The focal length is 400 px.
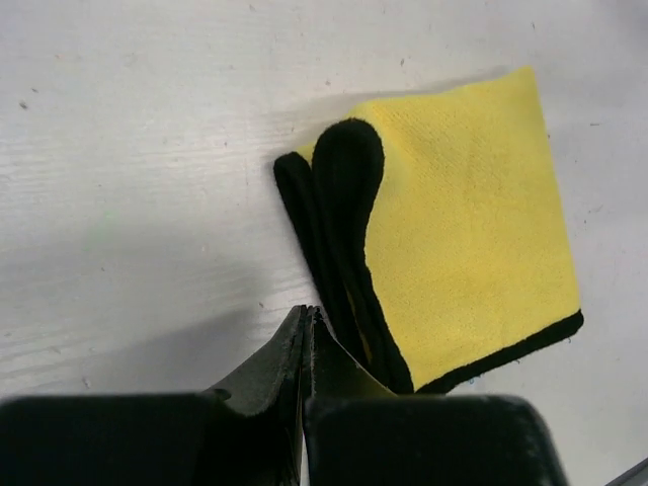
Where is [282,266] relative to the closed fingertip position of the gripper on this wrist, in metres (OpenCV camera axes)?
(-0.014, -0.015, 0.032)

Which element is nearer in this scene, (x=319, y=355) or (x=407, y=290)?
(x=319, y=355)

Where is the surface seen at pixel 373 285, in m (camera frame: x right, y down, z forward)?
(0.020, 0.018, 0.186)

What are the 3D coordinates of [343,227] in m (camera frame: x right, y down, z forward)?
(0.006, -0.008, 0.172)

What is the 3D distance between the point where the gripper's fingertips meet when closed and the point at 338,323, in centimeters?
4.2

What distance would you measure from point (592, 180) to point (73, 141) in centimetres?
30.4

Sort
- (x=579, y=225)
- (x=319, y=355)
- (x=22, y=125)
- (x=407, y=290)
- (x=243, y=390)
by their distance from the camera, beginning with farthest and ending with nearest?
(x=579, y=225) → (x=407, y=290) → (x=22, y=125) → (x=319, y=355) → (x=243, y=390)

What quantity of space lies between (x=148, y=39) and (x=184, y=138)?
3.9cm

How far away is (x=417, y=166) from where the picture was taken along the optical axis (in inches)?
7.37

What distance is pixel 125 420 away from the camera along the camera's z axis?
0.106 ft

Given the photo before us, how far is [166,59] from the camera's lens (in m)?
0.154

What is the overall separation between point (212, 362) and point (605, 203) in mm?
283

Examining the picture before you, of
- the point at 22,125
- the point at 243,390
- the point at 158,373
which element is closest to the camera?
the point at 243,390

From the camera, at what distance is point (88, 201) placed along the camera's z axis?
146 mm

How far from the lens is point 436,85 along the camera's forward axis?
209mm

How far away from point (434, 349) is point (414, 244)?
56 millimetres

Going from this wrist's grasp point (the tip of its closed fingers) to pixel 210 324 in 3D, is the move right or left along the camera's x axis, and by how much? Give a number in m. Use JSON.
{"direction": "left", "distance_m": 0.043}

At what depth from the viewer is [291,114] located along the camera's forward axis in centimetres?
17.7

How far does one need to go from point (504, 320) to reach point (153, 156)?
7.89 inches

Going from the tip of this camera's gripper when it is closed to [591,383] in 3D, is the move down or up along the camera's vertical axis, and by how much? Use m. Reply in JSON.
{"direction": "down", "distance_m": 0.077}

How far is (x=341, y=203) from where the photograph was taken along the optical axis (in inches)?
6.50

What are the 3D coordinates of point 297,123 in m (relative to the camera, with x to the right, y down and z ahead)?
(-0.015, -0.056, 0.178)

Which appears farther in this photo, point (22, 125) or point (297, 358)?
point (22, 125)

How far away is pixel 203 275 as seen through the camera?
165 millimetres

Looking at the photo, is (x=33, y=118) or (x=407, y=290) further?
(x=407, y=290)

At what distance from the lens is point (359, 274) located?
0.180 m

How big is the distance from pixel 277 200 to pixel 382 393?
0.119 metres
